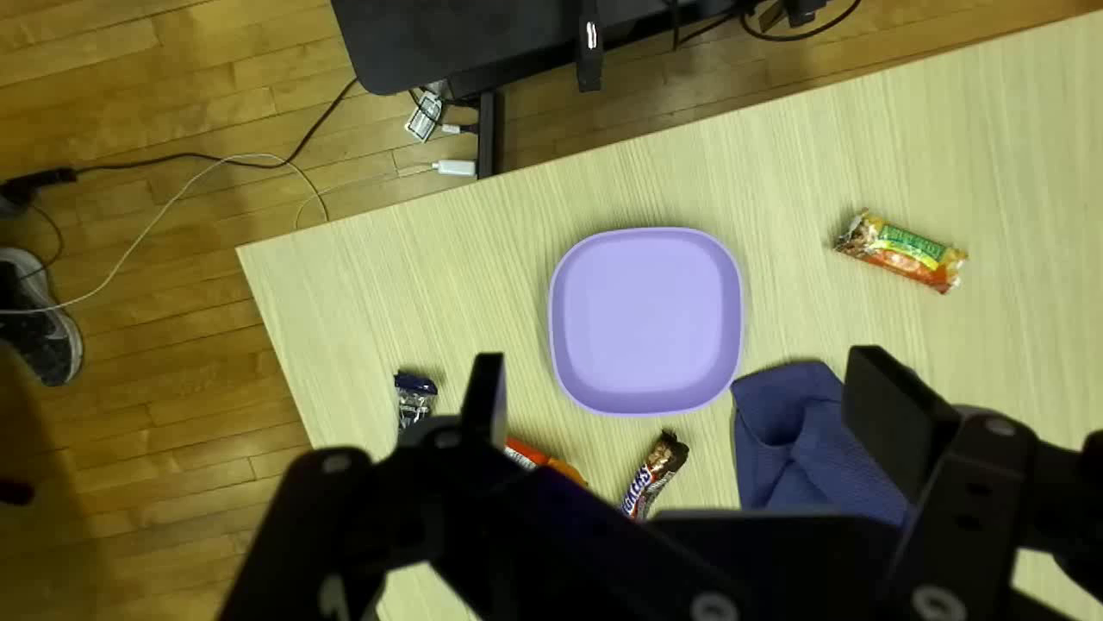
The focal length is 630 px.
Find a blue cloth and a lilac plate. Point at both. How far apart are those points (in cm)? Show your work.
Blue cloth: at (806, 468), depth ≈ 62.2 cm
Lilac plate: at (644, 307), depth ≈ 62.3 cm
Difference across the image ≈ 22.4 cm
Depth difference = 62.3 − 62.2 = 0.1 cm
Total distance = √(difference across the image² + depth difference²) = √(22.4² + 0.1²) = 22.4 cm
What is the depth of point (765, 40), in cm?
125.3
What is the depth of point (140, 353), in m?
1.39
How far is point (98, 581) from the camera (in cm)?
153.3
